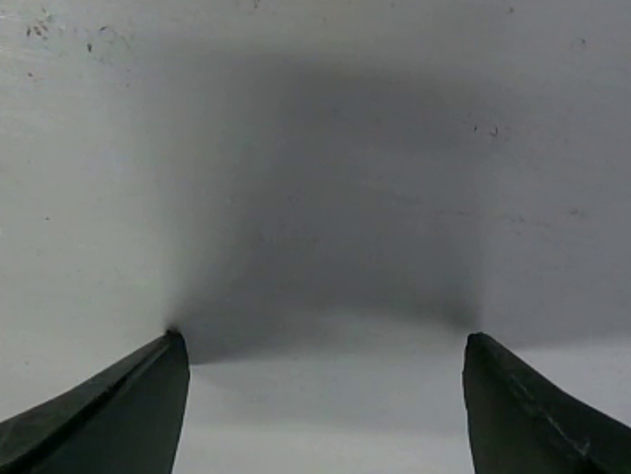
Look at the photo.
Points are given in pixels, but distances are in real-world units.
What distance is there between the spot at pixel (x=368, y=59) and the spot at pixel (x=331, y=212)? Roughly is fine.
Just about 30 millimetres.

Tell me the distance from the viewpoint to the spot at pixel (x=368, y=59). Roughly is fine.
That's 102 millimetres.

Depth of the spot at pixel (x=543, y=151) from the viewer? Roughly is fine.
Maybe 114 millimetres.

